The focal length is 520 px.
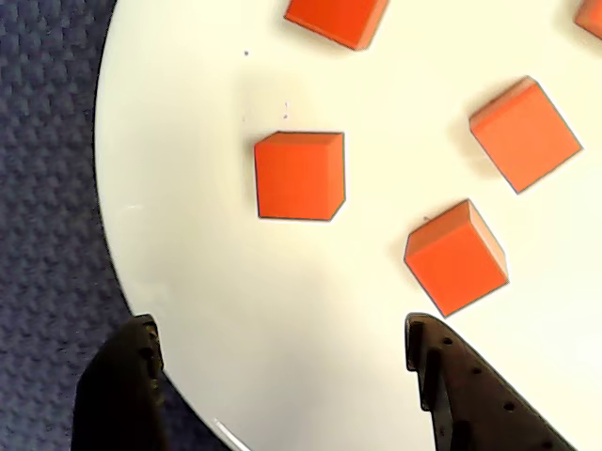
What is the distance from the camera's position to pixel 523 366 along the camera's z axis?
0.165m

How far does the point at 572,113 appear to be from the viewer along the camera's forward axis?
0.136 meters

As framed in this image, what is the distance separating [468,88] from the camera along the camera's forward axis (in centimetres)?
14.1

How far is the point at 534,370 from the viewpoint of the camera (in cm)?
16.4
